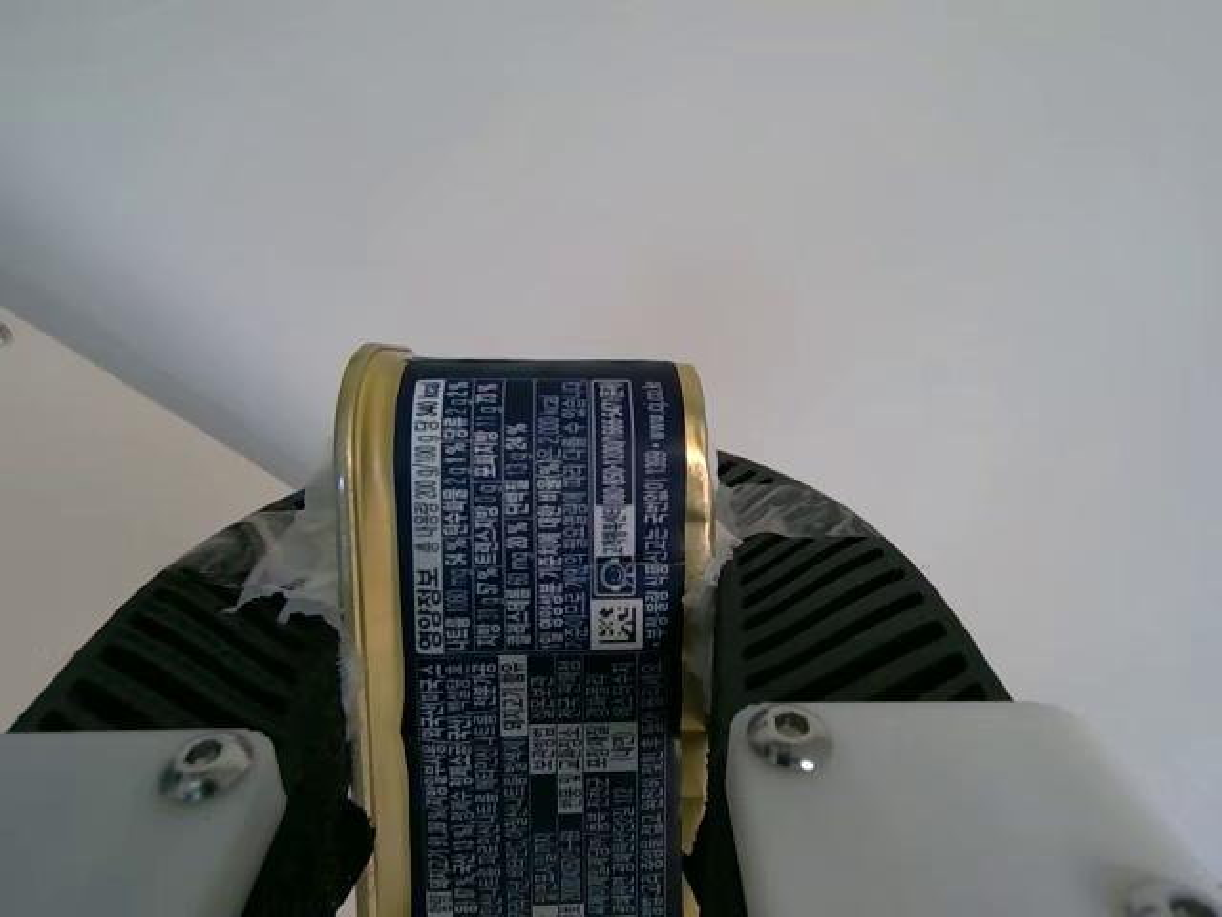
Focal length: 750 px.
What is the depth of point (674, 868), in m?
0.10
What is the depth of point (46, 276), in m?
0.47
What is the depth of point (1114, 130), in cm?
50.7
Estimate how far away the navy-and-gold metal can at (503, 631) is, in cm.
9.8
